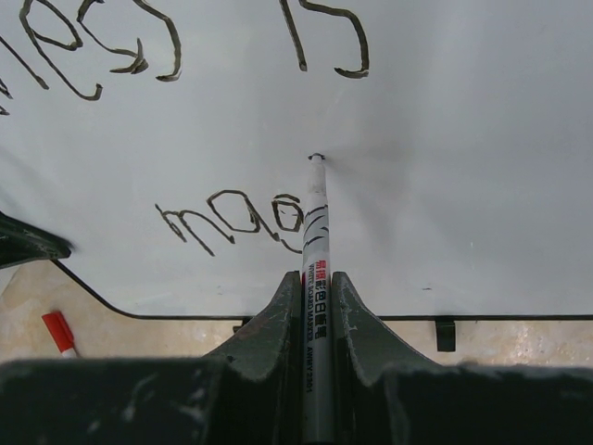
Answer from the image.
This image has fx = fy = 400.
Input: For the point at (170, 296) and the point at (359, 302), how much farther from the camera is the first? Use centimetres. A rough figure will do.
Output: 21 centimeters.
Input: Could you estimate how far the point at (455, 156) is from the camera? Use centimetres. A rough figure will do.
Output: 17 centimeters.
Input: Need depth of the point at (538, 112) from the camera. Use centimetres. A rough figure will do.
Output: 15 centimeters.
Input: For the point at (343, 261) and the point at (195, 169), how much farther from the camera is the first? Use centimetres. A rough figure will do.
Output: 4 centimeters.
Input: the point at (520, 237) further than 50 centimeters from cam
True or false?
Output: False.
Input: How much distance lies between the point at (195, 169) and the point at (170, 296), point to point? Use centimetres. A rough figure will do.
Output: 14 centimeters.
